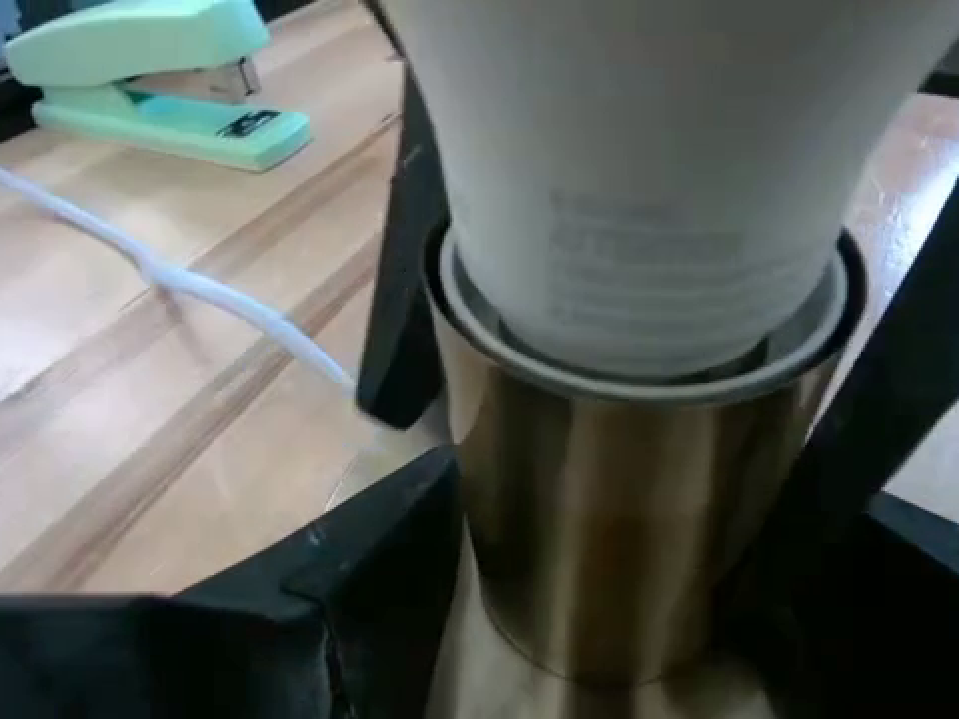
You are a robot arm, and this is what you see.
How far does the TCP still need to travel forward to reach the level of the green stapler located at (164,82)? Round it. 16 cm.
